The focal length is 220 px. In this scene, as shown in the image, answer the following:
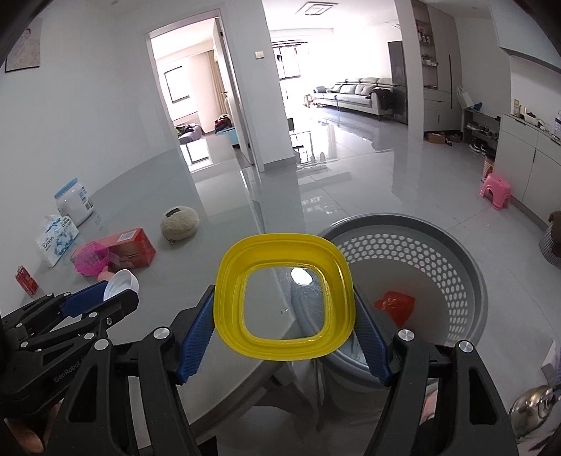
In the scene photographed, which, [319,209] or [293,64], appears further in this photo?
[293,64]

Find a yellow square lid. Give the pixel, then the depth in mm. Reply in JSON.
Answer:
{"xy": [284, 296], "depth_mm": 222}

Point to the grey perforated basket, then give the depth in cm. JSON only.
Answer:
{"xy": [445, 251], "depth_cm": 26.8}

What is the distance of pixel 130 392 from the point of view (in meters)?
0.142

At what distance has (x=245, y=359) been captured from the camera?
0.566 feet

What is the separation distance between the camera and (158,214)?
0.437m

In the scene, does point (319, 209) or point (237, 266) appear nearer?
point (237, 266)

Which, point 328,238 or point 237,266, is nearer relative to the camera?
point 237,266

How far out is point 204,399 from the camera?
0.142 metres

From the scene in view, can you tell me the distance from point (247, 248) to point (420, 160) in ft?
8.824

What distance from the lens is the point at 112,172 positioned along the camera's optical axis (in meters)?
1.383

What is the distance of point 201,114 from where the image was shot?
5.038 metres

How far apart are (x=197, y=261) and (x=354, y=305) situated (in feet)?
0.794

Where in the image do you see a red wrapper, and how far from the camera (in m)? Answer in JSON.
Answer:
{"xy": [396, 305], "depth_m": 0.335}

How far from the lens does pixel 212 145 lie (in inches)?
32.85

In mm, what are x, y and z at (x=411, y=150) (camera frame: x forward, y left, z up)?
(2347, -1656, 1006)

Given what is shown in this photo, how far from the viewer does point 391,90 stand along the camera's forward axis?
129.85 inches

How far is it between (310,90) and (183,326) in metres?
7.029

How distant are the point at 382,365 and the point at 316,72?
7073 mm

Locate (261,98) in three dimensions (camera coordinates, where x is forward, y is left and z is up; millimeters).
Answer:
(1966, 193, 1305)
